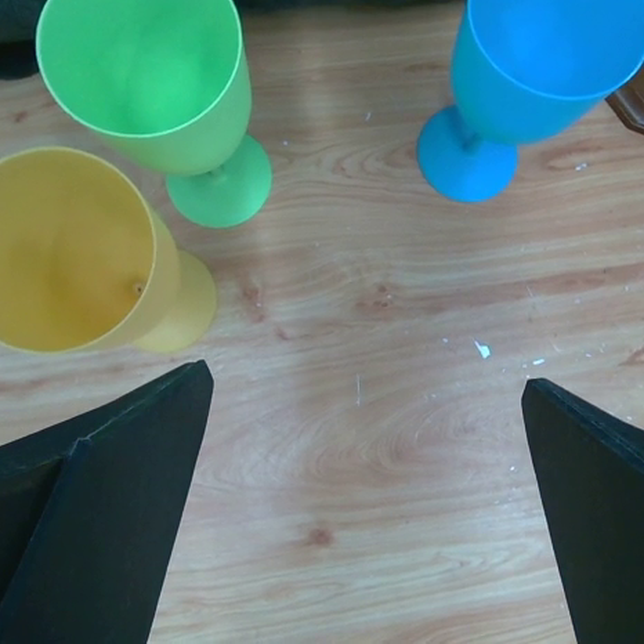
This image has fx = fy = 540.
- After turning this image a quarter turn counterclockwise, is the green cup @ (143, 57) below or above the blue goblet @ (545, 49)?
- Below
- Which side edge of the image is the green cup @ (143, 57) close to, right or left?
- Left
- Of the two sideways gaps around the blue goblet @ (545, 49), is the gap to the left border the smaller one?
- No
